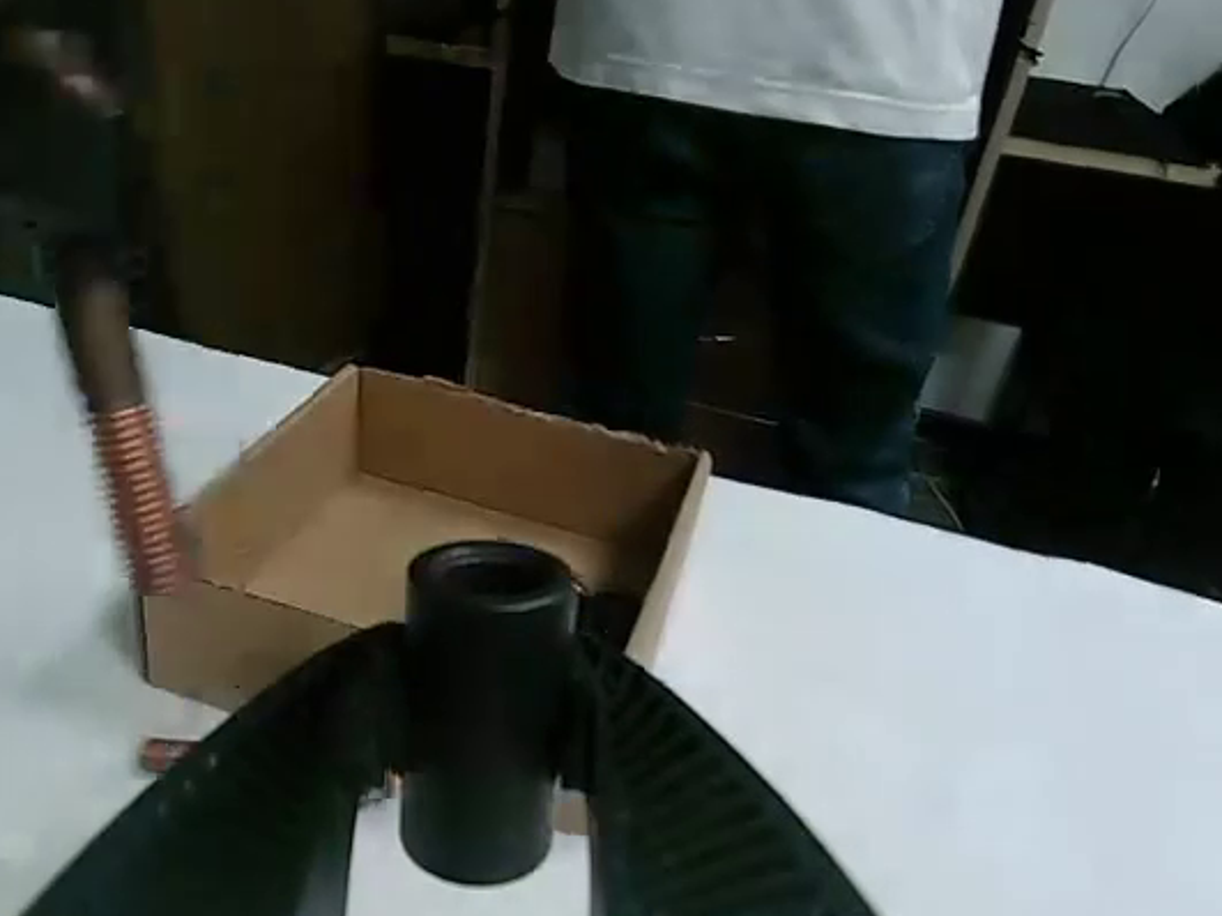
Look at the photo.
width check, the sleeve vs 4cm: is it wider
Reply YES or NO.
NO
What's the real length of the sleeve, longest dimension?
4.6cm
